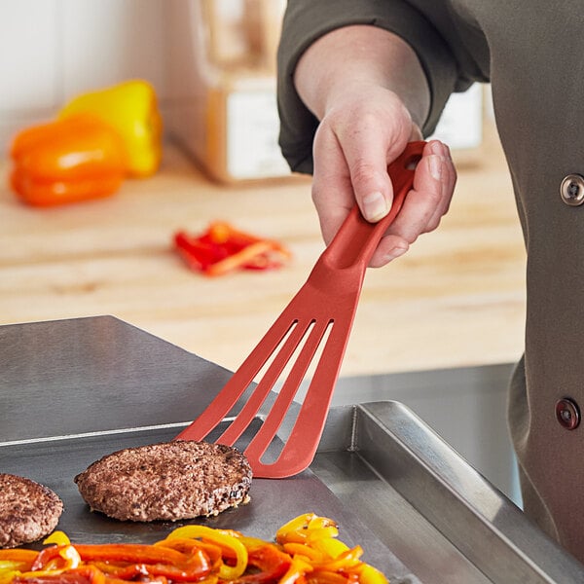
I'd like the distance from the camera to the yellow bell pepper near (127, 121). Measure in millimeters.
1847 millimeters

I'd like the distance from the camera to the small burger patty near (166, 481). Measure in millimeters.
899 millimeters

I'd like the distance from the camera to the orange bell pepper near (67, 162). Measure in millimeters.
1758 millimeters

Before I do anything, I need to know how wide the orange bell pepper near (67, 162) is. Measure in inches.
3.4 inches

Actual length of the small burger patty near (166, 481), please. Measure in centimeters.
9.0 centimeters

